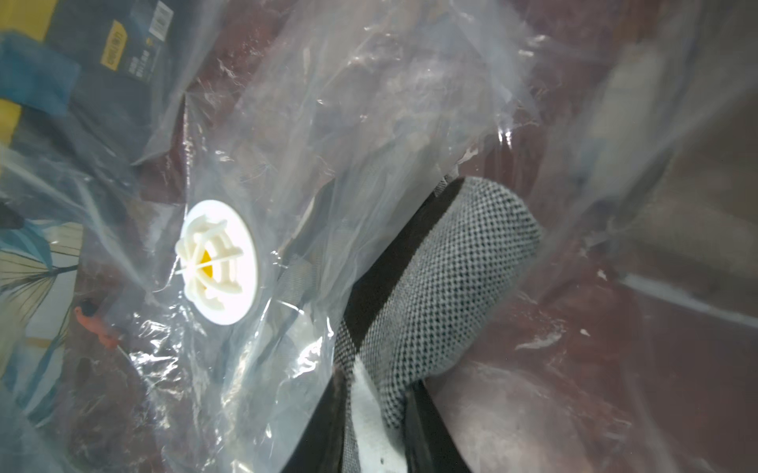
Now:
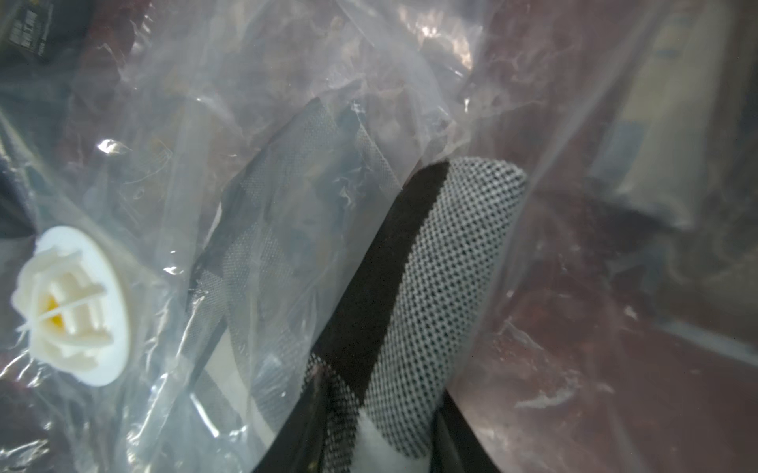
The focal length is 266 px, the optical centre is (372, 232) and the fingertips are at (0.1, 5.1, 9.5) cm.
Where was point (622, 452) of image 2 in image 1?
[596, 379]
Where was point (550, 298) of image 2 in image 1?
[545, 266]
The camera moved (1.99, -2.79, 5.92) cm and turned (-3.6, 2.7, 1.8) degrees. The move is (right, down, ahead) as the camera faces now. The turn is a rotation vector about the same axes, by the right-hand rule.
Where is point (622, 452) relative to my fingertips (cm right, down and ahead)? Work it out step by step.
In image 1: (596, 379)
Lens distortion: small
Without the rotation = (596, 379) rotated by (3.6, -2.7, -1.8) degrees = (573, 347)
Shift in y = 347 - 452 = -105 px
Pixels from centre = 347 - 232 = 115 px
Depth = (focal length * move down - pixels from centre * move ahead) / shift = (266 * (-2.79) - 115 * 5.92) / (-105) = (-742.14 - 680.8) / (-105) = -1422.94 / (-105) = 13.6 cm
Right of the camera: about 12.8 cm
Down from the camera: about 10.5 cm
Offset = (right, down, depth) - fingertips = (12.8, 10.5, 13.6) - (0.1, 5.1, 9.5) = (12.7, 5.4, 4.1) cm
If I closed now, would that point be between the fingertips? no
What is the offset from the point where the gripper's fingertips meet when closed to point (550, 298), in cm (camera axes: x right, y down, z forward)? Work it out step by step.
In image 1: (545, 266)
Lens distortion: small
Without the rotation = (545, 266) rotated by (3.6, -2.7, -1.8) degrees = (528, 243)
Shift in y = 243 - 298 = -55 px
Pixels from centre = 243 - 232 = 11 px
Depth = (focal length * move down - pixels from centre * move ahead) / shift = (266 * (-2.79) - 11 * 5.92) / (-55) = (-742.14 - 65.12) / (-55) = -807.26 / (-55) = 14.7 cm
Right of the camera: about 9.9 cm
Down from the camera: about 3.4 cm
Offset = (right, down, depth) - fingertips = (9.9, 3.4, 14.7) - (0.1, 5.1, 9.5) = (9.8, -1.7, 5.2) cm
If I closed now, would that point be between the fingertips? no
